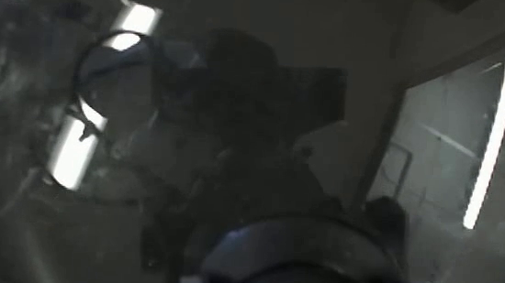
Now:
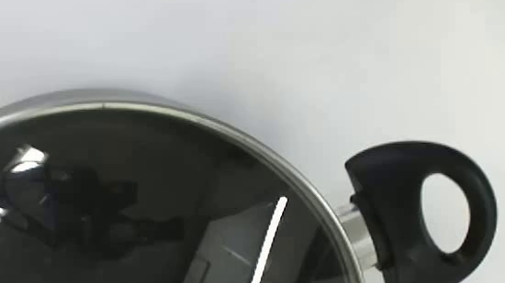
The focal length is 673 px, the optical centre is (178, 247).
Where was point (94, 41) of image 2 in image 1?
out of view
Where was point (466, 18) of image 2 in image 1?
out of view
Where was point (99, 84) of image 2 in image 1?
out of view
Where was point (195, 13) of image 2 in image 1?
out of view
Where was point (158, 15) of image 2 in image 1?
out of view
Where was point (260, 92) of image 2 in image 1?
out of view
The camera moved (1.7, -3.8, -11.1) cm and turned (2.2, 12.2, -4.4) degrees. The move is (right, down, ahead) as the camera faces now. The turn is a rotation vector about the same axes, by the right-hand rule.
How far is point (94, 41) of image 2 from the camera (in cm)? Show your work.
In image 1: out of view, so can't triangulate
Depth by eye ≈ 37.2 cm
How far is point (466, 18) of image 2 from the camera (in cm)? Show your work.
In image 1: out of view, so can't triangulate
Depth by eye ≈ 39.7 cm
